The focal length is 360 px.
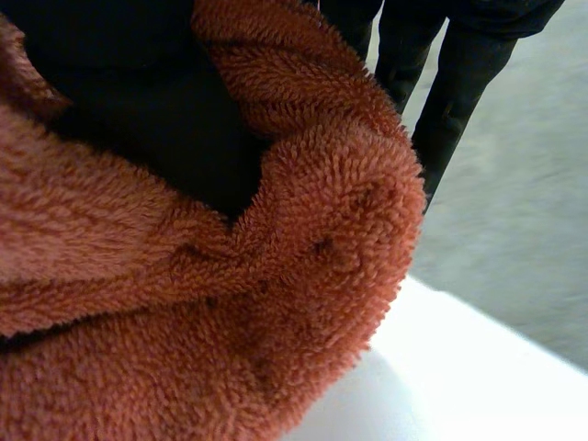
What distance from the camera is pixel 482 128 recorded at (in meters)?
0.496

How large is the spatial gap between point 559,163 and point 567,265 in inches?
6.76

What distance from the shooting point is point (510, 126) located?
50.3cm

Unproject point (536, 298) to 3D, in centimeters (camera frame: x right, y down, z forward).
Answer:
(39.9, 13.1, 58.4)

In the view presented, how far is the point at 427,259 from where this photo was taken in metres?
0.528

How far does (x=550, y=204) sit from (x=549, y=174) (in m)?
0.048

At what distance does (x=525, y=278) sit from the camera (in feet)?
1.872

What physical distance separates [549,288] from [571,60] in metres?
0.347

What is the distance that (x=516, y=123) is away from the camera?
504mm

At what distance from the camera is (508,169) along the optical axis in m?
0.518

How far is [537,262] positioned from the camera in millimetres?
567

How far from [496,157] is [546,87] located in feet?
0.379

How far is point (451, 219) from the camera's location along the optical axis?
0.520 m

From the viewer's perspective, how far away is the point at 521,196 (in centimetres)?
53.3

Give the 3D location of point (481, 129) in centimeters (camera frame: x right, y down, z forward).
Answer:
(26.4, -12.2, 49.6)

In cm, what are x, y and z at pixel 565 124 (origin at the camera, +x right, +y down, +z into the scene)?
(39.8, -13.5, 51.9)

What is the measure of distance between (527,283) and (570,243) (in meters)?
0.091

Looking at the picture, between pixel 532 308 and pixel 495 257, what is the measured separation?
0.125m
